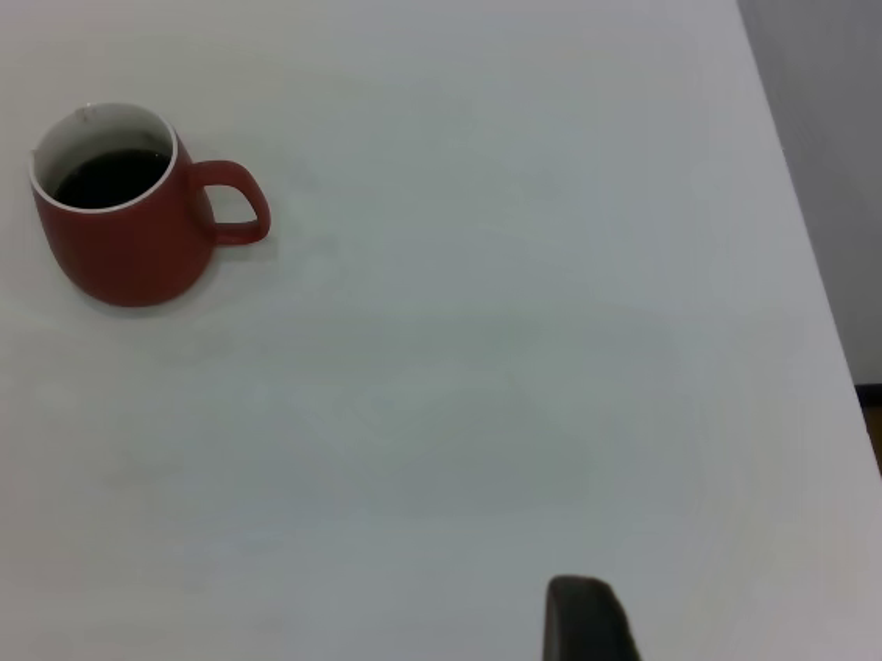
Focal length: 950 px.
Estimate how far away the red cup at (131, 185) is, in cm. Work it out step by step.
Actual span ≈ 11.9 cm
Endpoints: (80, 109), (195, 279)
Apparent span = sqrt((195 - 80)^2 + (279 - 109)^2) = 205 px
Depth = focal length * actual span / apparent span = 950 * 11.9 / 205 = 55.1 cm
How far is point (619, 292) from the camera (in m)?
0.584
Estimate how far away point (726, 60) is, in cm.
68.6
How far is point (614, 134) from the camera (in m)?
0.649
